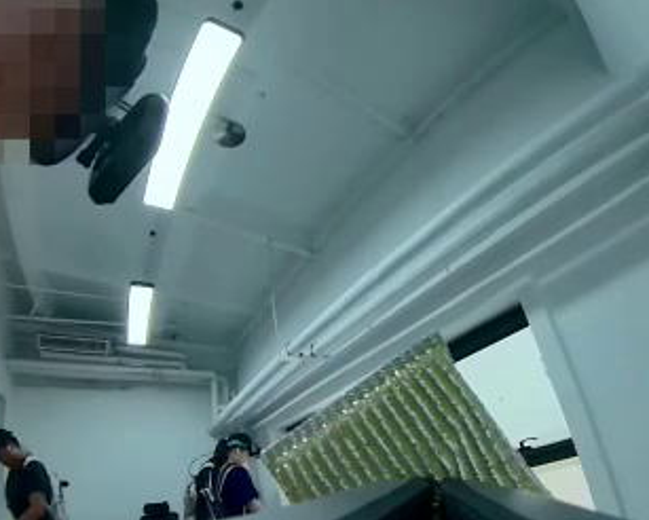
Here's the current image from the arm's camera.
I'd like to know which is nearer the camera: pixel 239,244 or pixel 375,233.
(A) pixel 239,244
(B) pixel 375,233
B
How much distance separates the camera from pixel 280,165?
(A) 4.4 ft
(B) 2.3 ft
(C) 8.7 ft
C
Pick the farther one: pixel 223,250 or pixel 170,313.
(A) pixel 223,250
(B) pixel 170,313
B
